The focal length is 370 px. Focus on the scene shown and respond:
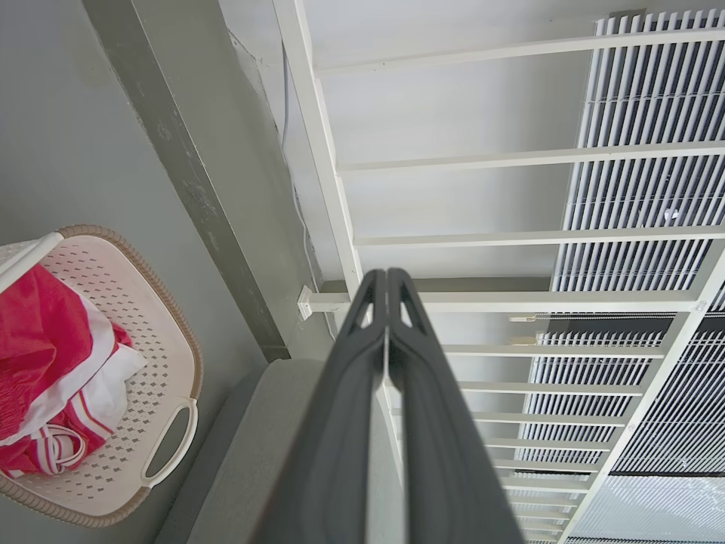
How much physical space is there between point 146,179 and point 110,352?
0.992ft

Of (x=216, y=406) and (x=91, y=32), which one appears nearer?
(x=91, y=32)

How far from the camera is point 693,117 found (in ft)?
2.107

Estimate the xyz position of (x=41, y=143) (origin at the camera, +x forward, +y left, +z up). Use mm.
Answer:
(447, 396, 158)

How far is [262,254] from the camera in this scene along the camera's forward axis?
32.78 inches

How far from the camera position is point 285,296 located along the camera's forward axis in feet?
3.111

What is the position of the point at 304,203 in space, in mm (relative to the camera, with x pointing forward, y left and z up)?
(1057, 163, 197)

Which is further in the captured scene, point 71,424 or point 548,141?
point 548,141

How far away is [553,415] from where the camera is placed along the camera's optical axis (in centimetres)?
123.6

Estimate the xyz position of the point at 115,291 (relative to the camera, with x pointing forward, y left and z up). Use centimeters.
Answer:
(45.8, 30.2, -2.3)

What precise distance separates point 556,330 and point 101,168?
3.822 ft

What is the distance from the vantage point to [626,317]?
40.06 inches

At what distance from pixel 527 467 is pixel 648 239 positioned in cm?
107.5

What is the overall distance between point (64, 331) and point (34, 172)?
8.03 inches

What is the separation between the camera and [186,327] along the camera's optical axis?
49.7 centimetres

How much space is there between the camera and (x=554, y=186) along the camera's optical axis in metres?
0.908

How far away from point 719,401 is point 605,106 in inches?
45.69

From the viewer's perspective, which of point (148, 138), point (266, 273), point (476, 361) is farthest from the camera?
point (476, 361)

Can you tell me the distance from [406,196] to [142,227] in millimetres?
638

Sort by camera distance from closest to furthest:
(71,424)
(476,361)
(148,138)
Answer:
(71,424) → (148,138) → (476,361)

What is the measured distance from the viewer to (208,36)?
65.5 centimetres

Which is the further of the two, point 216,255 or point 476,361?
point 476,361

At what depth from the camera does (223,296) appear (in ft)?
2.666
